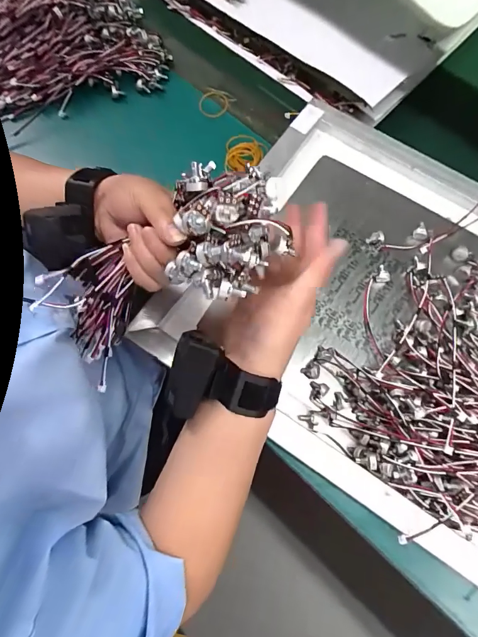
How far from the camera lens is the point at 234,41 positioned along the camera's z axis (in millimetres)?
578

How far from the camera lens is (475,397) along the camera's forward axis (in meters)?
0.392

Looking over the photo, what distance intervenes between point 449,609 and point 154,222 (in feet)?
1.485

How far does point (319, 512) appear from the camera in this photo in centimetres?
105.2

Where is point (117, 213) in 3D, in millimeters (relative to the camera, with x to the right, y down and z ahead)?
(-98, -85, 305)

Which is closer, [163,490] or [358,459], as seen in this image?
[163,490]

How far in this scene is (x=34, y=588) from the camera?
0.659ft

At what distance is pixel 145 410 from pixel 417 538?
36.0cm

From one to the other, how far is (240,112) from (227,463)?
0.465 m

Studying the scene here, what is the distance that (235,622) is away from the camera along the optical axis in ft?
4.039

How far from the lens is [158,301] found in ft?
1.515

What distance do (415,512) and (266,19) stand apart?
25.78 inches

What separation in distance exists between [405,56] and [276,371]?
1.788 feet

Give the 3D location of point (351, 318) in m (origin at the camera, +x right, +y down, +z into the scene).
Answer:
(0.135, 0.000, 0.455)

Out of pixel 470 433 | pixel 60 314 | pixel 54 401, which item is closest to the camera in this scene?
pixel 54 401

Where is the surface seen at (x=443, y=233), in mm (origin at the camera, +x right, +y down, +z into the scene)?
(261, -109, 483)

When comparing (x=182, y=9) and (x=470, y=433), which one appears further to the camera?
(x=182, y=9)

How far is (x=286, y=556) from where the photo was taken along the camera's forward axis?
4.105 feet

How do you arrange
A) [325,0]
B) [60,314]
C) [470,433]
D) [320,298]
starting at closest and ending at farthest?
[60,314] → [470,433] → [320,298] → [325,0]

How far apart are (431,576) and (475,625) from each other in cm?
5.4

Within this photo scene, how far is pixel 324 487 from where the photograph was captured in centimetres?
39.8

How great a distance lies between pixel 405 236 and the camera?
1.588 ft

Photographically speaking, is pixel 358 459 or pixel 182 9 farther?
pixel 182 9
